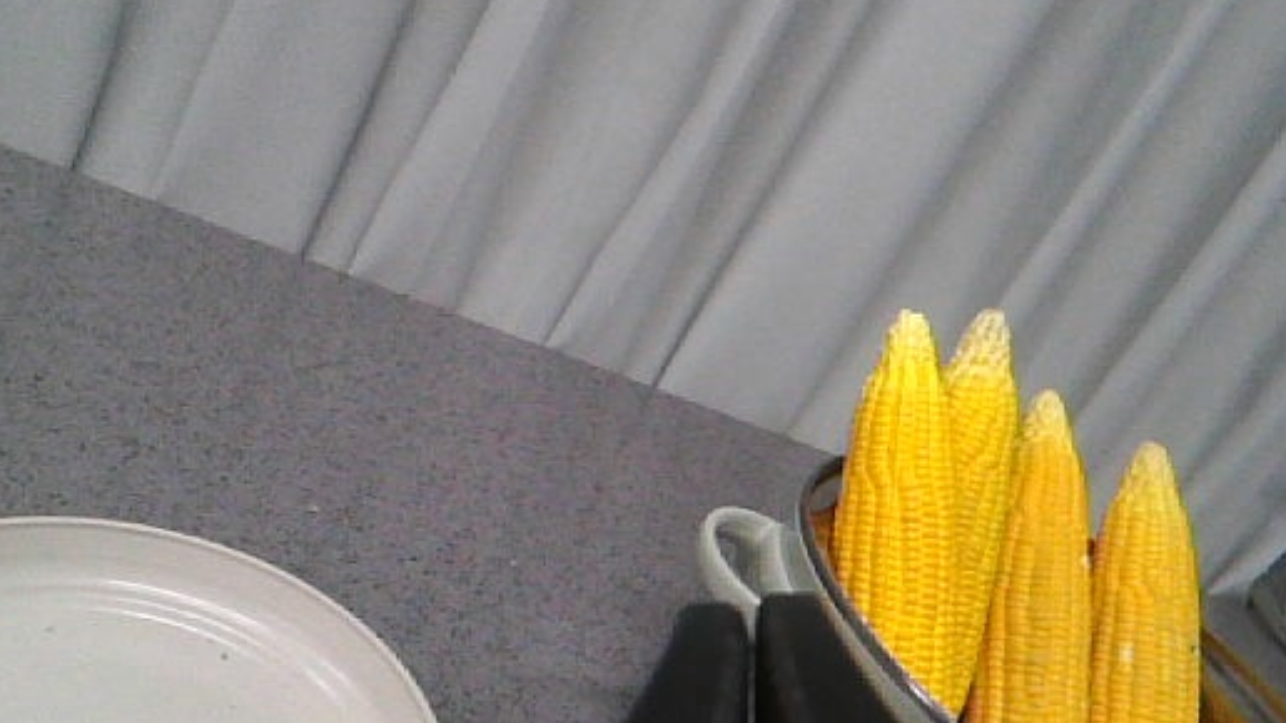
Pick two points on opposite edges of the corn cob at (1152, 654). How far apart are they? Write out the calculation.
Real span ≈ 4.3 cm
Edges: (1092, 649), (1199, 658)
Apparent span = sqrt((1199 - 1092)^2 + (658 - 649)^2) = 107 px
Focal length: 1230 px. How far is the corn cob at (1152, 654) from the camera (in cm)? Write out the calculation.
Depth = focal length * real span / apparent span = 1230 * 4.3 / 107 = 49.4 cm
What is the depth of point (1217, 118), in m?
0.856
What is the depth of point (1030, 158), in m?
0.838
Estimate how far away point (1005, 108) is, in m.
0.812
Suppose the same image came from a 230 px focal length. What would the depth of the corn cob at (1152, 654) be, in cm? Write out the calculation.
Depth = focal length * real span / apparent span = 230 * 4.3 / 107 = 9.2 cm
